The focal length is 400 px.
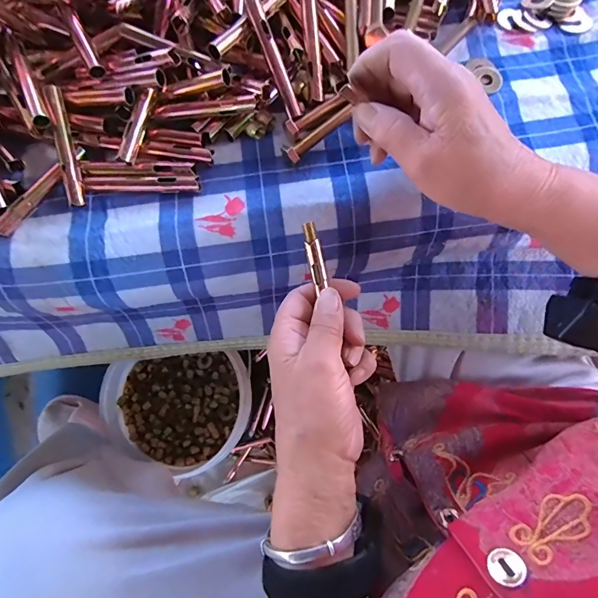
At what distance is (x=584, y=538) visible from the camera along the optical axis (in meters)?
0.176

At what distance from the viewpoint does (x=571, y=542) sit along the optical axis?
0.177 metres

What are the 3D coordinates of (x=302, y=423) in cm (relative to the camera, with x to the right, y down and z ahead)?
(0.2, 7.0, 22.4)

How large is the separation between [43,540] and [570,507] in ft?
1.109

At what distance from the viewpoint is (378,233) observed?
1.002 ft

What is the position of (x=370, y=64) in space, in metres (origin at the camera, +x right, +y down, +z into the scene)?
(0.042, -0.138, 0.236)

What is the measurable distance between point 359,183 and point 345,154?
1.18 inches

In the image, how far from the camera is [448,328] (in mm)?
359

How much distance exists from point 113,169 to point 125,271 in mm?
77

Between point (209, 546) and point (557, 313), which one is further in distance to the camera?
point (209, 546)

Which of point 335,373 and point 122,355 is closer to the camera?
point 335,373

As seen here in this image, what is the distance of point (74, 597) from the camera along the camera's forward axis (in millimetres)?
286

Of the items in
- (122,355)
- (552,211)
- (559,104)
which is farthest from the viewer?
(122,355)

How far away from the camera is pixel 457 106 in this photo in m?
0.213

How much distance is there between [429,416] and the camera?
0.343m

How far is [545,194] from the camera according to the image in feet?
0.719

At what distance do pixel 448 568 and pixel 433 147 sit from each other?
21.3 centimetres

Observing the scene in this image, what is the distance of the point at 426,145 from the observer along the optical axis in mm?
221

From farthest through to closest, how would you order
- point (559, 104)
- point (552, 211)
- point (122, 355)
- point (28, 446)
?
point (28, 446), point (122, 355), point (559, 104), point (552, 211)

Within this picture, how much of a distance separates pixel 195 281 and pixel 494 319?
0.828ft

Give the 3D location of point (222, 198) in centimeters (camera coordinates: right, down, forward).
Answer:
(-5.7, -7.4, 29.5)

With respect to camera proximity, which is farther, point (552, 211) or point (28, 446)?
point (28, 446)

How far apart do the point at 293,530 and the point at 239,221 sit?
20.0cm
